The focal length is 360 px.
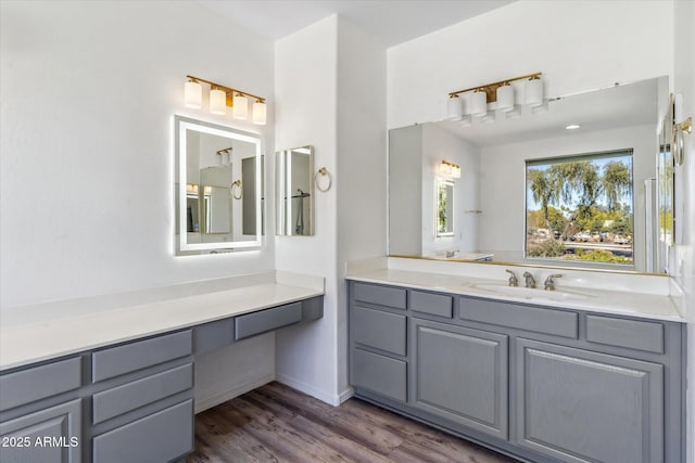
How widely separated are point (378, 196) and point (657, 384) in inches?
76.5

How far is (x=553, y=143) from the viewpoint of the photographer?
2219 mm

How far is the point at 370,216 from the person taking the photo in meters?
2.80

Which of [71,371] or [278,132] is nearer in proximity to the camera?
[71,371]

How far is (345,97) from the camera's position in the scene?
2547 millimetres

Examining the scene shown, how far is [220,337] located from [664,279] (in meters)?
2.34

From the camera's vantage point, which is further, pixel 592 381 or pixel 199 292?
pixel 199 292

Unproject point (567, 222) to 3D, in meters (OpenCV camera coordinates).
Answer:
(1.32, -0.05, 2.18)

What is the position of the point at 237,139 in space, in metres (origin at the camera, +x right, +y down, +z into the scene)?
(-0.78, -0.65, 2.57)

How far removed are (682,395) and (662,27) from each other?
5.84ft

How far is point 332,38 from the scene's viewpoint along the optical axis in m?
2.46

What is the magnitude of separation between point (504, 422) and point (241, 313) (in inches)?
59.9

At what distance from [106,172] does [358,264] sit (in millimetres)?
1658

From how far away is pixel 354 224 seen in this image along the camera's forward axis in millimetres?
2658

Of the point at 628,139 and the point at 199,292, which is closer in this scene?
the point at 628,139

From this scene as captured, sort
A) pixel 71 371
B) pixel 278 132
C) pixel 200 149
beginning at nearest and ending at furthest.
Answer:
pixel 71 371, pixel 200 149, pixel 278 132

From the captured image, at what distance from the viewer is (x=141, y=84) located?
207 cm

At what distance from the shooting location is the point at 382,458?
1968 mm

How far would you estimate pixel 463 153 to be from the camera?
8.50 ft

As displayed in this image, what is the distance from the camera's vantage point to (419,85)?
2750mm

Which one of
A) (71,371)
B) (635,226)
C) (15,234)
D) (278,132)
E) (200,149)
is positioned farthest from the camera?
(278,132)

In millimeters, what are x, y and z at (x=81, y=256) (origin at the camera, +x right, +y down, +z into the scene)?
(-1358, 128, 1854)

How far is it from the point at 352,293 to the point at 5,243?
1.87 meters
